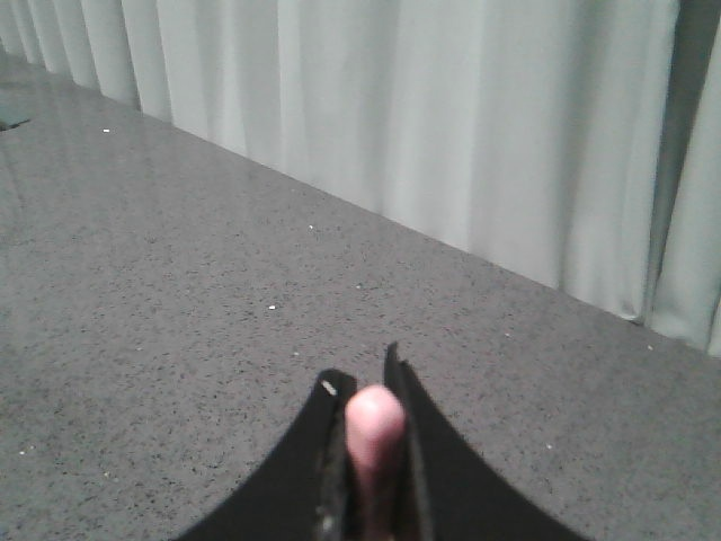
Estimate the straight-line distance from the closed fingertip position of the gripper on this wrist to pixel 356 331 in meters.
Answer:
0.434

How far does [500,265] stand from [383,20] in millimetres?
304

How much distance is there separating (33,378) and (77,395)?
0.163 ft

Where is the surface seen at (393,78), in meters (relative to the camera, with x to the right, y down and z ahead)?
(0.042, -0.204, 0.634)

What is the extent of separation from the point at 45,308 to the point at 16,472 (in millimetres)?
201

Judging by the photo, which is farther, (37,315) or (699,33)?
(37,315)

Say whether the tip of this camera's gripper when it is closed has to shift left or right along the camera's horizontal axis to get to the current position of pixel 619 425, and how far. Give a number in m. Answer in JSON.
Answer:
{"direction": "right", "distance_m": 0.212}

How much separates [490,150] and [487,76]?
0.076m

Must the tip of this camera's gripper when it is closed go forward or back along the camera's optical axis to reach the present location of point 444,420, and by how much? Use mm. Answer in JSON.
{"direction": "back", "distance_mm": 26}

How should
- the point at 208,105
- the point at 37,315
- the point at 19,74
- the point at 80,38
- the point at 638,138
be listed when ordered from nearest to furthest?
the point at 638,138
the point at 37,315
the point at 208,105
the point at 80,38
the point at 19,74

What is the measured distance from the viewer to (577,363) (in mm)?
519

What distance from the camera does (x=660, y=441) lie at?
1.469 ft

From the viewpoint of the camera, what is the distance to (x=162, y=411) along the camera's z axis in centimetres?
46.1

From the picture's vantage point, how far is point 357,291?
0.602 metres

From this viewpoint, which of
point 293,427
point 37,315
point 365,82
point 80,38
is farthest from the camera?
point 80,38

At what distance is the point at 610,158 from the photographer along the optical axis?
0.504 m

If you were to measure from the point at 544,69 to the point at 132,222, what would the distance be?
516mm

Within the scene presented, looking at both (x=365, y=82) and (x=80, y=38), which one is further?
(x=80, y=38)

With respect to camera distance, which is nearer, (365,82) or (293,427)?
(293,427)

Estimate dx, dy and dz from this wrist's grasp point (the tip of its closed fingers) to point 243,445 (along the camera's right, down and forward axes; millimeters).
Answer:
(-91, 115, 318)

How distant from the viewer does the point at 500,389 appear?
48.9 cm

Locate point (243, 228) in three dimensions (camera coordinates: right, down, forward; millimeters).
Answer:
(-144, -37, 706)

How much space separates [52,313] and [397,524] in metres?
0.587

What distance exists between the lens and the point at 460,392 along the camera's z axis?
19.12 inches

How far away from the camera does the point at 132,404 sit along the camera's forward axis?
18.38 inches

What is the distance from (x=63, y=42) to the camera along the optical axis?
111.2 cm

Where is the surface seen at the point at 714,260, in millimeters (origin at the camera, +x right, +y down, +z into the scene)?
(313, 3, 490)
